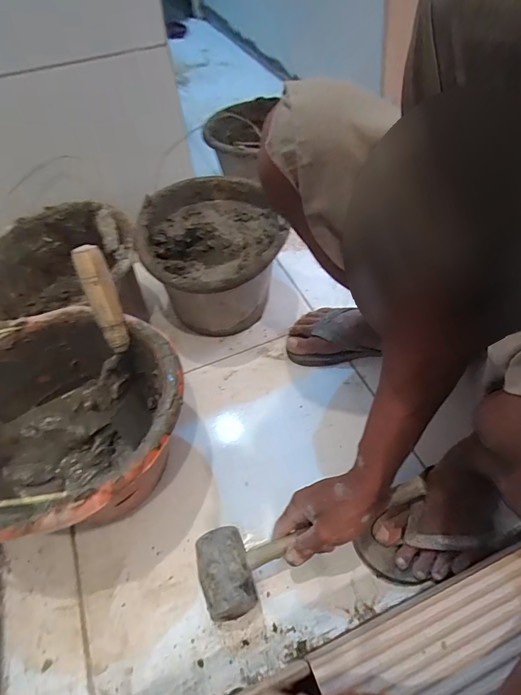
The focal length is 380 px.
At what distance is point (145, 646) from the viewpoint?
460mm

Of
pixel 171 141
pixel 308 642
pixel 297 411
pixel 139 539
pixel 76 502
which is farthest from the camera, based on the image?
pixel 171 141

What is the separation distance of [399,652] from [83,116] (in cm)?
94.9

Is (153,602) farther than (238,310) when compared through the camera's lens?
No

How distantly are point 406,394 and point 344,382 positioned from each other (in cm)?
25.7

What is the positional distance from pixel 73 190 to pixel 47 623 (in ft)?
2.516

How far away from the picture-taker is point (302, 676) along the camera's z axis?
0.295m

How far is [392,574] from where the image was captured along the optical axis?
18.70 inches

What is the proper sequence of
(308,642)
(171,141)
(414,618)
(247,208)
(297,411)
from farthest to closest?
(171,141) > (247,208) > (297,411) > (308,642) > (414,618)

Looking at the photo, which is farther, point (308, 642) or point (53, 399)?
point (53, 399)

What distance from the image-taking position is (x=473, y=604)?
307 mm

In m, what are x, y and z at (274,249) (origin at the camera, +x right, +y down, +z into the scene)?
(0.021, -0.153, 0.599)

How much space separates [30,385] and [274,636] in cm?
46.2

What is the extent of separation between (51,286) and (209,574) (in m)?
0.606

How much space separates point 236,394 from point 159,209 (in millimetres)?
350

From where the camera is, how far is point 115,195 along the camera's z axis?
91.4 centimetres

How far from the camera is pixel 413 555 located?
47.6 cm

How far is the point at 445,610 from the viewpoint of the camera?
0.306 m

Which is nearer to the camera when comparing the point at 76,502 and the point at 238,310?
the point at 76,502

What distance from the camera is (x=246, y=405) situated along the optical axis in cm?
64.8

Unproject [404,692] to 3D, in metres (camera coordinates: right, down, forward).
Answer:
(0.104, 0.251, 0.279)

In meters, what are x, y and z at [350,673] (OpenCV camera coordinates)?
(0.068, 0.243, 0.287)

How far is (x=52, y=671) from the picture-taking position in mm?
449
